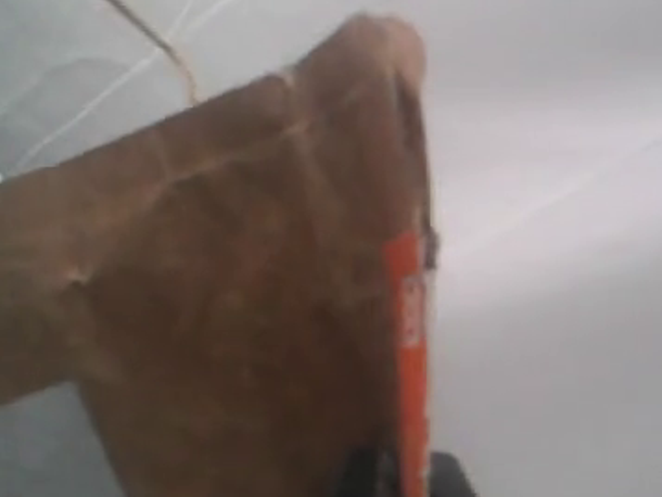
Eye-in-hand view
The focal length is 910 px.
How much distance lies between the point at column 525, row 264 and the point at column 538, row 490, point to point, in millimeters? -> 155 mm
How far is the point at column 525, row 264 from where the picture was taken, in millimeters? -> 567 mm
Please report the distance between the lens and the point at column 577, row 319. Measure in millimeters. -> 561 mm
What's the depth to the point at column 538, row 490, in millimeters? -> 600 mm
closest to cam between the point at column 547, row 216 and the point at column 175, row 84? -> The point at column 547, row 216
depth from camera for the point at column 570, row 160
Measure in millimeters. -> 546 mm
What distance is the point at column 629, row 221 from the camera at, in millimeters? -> 539 mm
